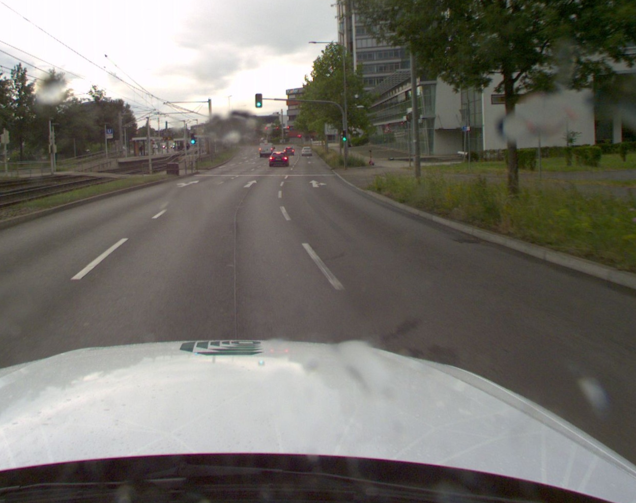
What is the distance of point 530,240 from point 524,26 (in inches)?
173

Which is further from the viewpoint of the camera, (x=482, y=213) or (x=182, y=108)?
(x=182, y=108)

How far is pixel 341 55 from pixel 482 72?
129ft

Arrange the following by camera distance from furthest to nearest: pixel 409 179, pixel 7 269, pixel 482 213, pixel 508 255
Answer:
pixel 409 179 > pixel 482 213 > pixel 508 255 > pixel 7 269

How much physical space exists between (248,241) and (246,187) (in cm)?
1435

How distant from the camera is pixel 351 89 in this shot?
1830 inches

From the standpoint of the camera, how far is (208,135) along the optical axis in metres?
63.9

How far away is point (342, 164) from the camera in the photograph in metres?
40.9

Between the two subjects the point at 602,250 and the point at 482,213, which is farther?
the point at 482,213

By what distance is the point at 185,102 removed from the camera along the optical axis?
53.2m

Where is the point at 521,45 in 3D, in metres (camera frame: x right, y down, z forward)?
(3.79, -3.90, 9.86)

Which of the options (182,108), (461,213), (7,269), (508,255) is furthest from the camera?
(182,108)

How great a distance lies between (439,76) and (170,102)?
47895 mm

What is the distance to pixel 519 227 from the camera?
8.95 m

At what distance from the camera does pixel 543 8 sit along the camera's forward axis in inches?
339

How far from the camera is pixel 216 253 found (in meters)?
7.68

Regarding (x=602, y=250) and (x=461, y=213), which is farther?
(x=461, y=213)

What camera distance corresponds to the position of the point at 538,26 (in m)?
10.1

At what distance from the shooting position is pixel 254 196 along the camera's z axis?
59.2ft

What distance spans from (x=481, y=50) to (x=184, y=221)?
6972mm

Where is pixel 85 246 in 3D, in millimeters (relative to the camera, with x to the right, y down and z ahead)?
(-3914, -22, 7849)

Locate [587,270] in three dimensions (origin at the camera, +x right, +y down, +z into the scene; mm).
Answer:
(3262, 144, 7220)

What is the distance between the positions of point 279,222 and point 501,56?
549cm
